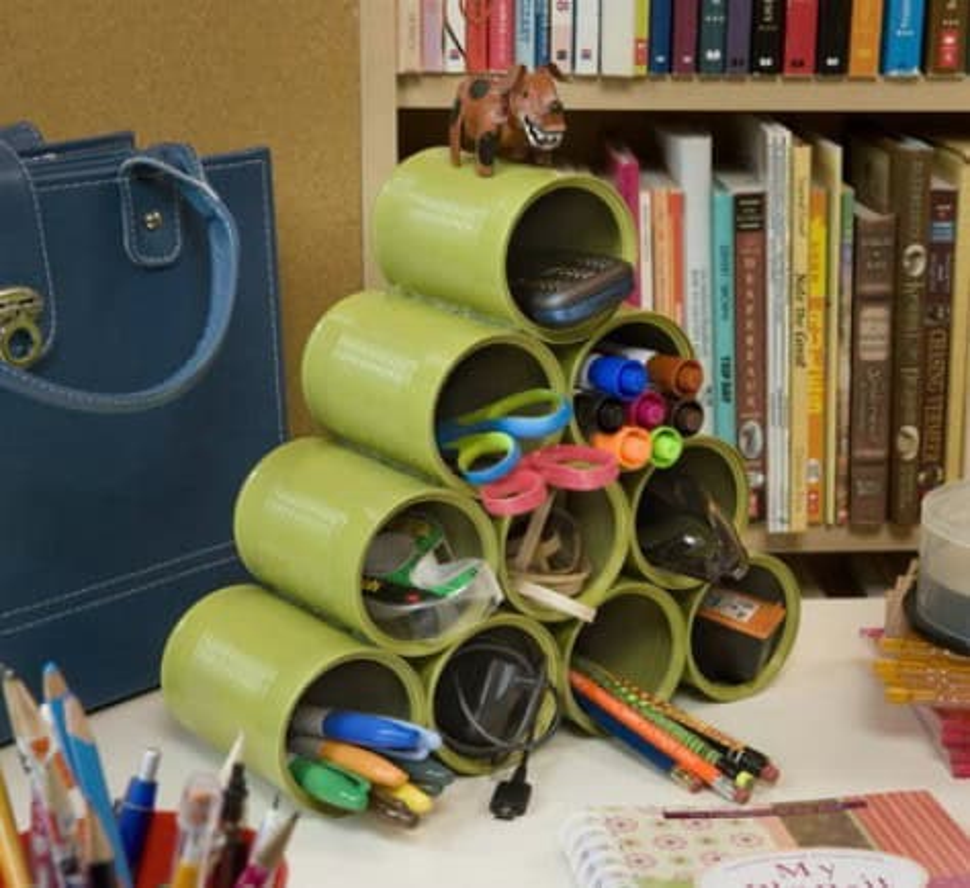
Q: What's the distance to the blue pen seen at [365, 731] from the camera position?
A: I'd say 4.1 ft.
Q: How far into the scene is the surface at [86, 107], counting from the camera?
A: 5.3 ft, roughly.
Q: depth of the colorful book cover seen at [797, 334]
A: Maybe 5.6 ft.
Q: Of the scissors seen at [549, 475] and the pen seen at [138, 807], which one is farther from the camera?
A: The scissors is the more distant one.
